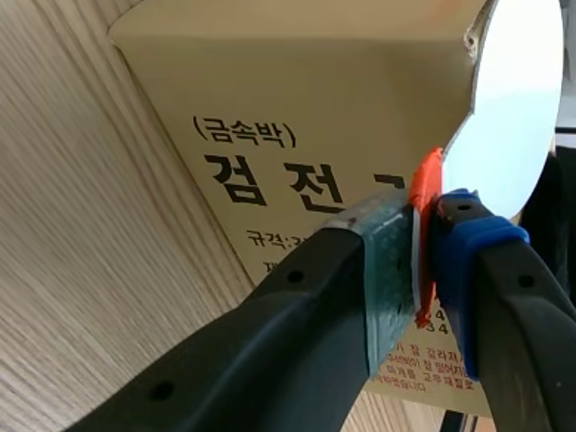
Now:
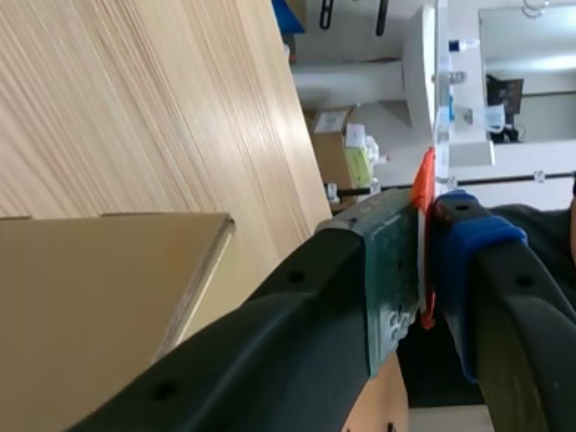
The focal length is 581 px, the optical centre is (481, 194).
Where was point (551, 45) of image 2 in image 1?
out of view
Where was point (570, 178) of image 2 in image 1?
out of view
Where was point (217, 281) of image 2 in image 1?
out of view
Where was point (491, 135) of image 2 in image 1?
out of view
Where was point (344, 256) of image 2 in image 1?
on the gripper
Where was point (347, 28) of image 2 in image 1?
out of view
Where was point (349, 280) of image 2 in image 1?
on the gripper
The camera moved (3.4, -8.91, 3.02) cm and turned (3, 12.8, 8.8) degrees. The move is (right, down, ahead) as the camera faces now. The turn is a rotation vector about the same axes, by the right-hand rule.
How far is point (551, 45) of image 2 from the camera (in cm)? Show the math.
Match in image 1: out of view, so can't triangulate
Estimated depth ≈ 261.3 cm
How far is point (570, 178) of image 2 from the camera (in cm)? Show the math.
Match in image 1: out of view, so can't triangulate
Estimated depth ≈ 187.6 cm
